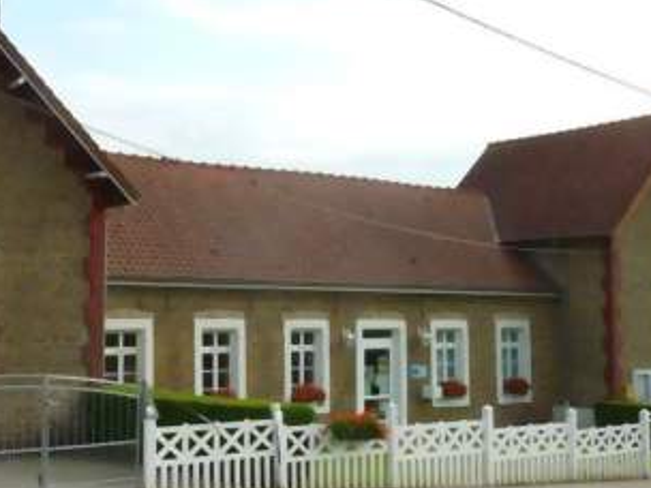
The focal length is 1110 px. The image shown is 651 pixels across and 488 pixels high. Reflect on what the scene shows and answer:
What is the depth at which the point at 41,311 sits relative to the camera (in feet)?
54.3

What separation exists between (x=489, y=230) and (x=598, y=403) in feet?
17.3

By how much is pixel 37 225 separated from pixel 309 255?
7711mm

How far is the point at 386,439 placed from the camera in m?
15.2

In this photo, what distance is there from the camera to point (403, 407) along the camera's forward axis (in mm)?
23905

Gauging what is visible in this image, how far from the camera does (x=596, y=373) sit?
2677 cm

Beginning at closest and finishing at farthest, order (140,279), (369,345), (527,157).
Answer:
(140,279), (369,345), (527,157)

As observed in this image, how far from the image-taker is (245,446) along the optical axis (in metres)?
14.0

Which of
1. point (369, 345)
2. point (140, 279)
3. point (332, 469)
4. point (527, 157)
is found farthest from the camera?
point (527, 157)

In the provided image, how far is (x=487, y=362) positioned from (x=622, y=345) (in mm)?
3435

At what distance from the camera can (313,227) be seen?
80.4 feet

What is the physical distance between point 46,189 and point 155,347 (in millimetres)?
4360

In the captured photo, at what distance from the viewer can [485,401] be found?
83.8 feet

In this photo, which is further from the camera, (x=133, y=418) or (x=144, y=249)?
(x=144, y=249)

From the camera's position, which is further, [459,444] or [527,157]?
[527,157]

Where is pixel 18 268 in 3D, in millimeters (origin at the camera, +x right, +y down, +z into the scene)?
(-4592, 368, 16396)

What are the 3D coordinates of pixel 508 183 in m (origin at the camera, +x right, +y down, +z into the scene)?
(4.96, -1.66, 30.45)

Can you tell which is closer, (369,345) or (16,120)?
(16,120)

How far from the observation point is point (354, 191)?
27.2 metres

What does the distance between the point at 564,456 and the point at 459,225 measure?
10550 mm

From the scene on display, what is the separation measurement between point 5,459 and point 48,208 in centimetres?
380

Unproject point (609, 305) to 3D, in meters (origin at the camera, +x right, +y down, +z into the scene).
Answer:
(6.62, 1.42, 26.37)

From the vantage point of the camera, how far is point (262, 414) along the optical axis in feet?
49.4
